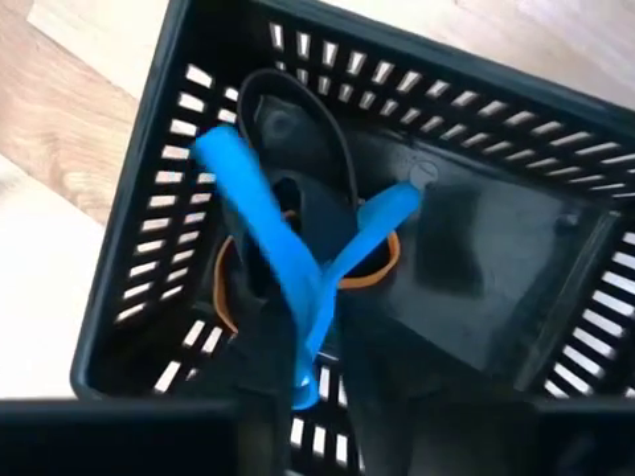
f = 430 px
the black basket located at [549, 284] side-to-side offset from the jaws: 8.2 centimeters to the right
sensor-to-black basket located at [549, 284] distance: 14.5 centimeters
